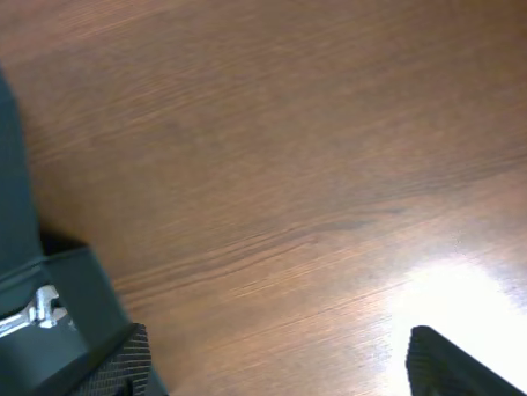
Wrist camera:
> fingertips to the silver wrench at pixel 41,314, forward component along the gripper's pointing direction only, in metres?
0.23
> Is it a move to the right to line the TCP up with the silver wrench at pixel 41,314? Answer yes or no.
No
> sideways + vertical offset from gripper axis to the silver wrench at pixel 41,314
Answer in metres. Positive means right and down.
[-0.24, 0.18]
